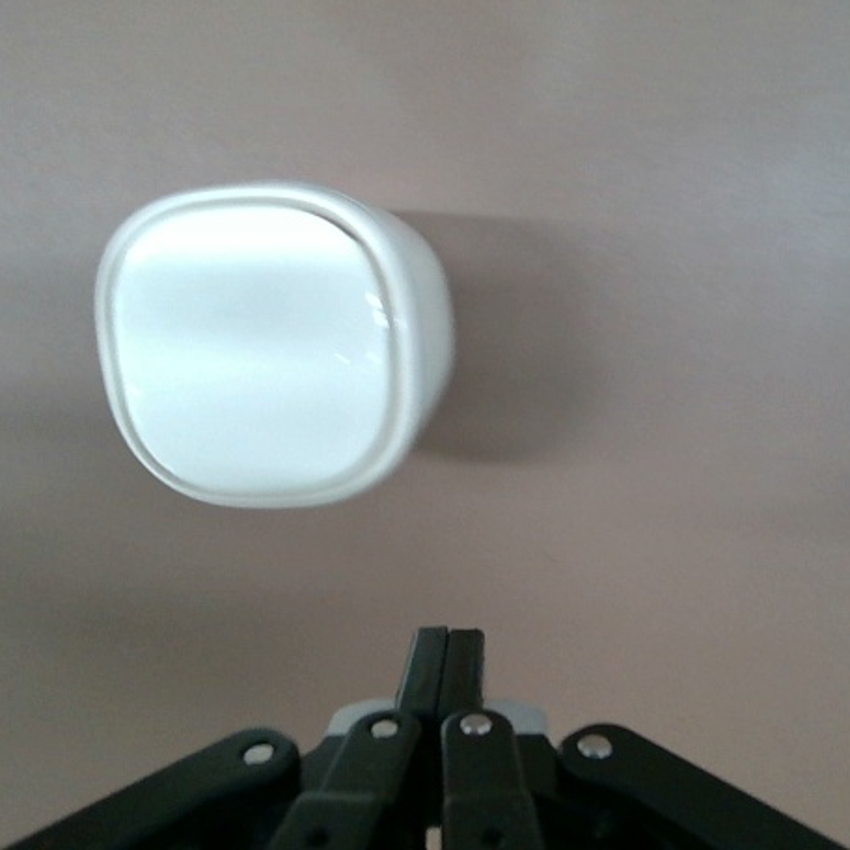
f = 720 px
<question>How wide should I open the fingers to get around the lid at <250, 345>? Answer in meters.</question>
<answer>0.122 m</answer>
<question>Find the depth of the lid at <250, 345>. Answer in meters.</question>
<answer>0.288 m</answer>
